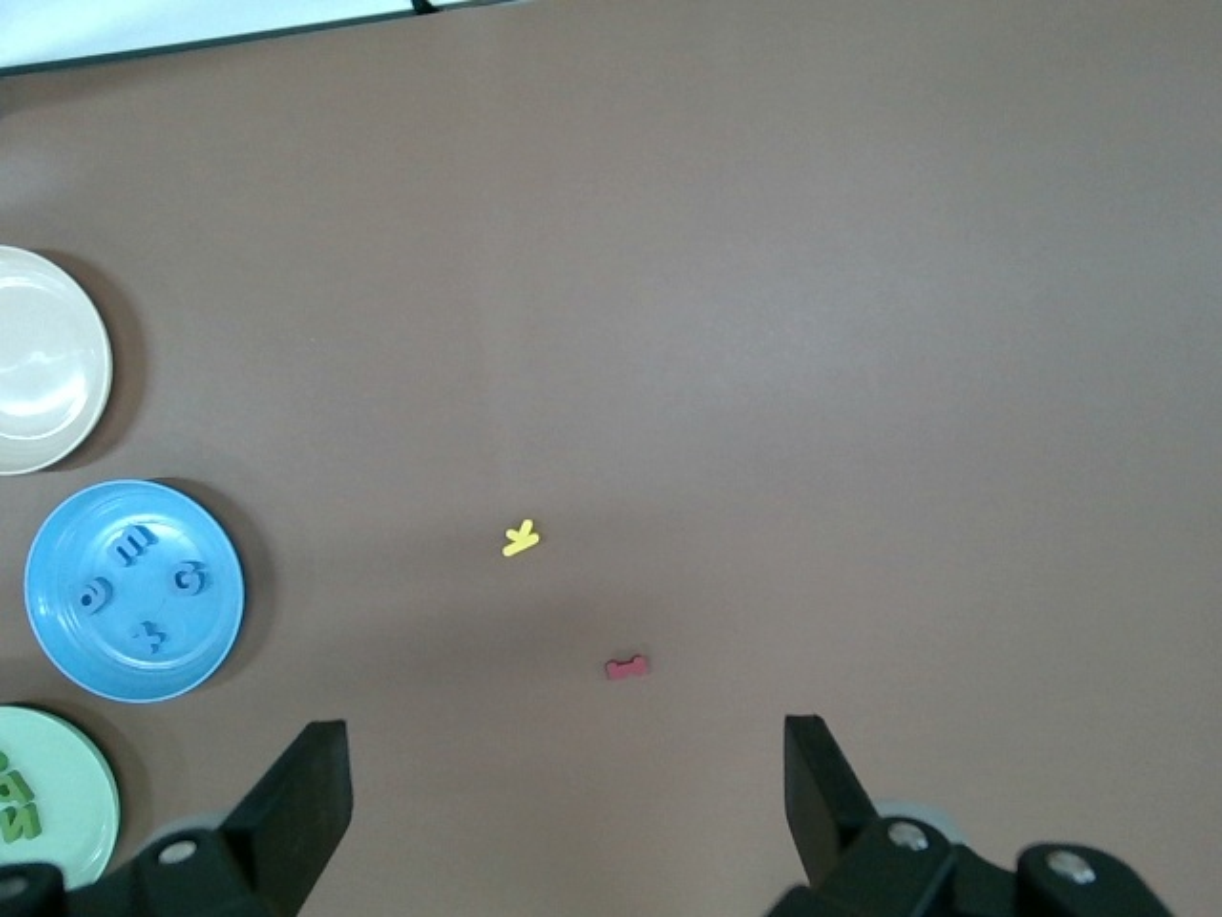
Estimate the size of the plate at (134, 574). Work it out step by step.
True size ≈ 19.6 cm
Edges: (134, 480), (134, 702)
Apparent size = 702 - 480 = 222 px
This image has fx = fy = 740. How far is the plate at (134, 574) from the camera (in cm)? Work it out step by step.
Depth = focal length · true size / apparent size = 740 · 19.6 / 222 = 65.3 cm
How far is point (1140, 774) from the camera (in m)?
0.626
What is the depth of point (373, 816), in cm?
66.8
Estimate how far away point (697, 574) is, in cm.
63.9
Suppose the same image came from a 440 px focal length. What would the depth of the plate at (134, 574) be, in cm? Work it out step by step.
Depth = focal length · true size / apparent size = 440 · 19.6 / 222 = 38.8 cm
